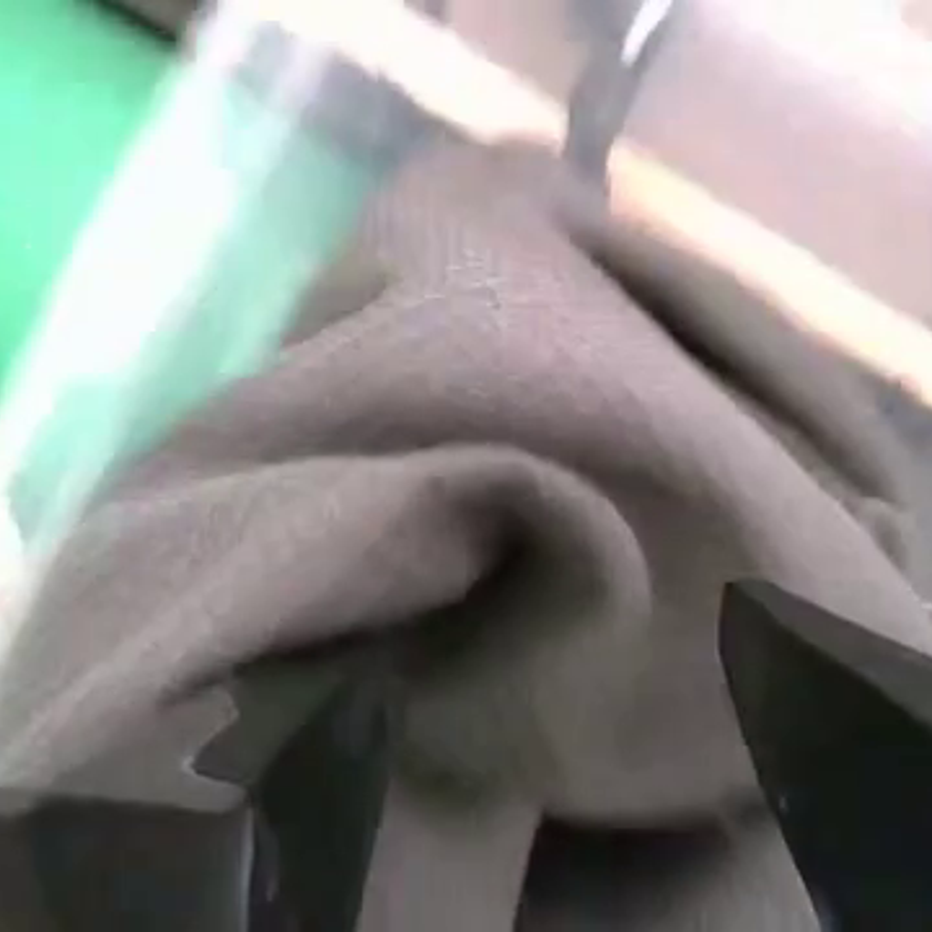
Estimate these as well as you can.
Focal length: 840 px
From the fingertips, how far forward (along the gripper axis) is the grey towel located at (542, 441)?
about 0.8 in
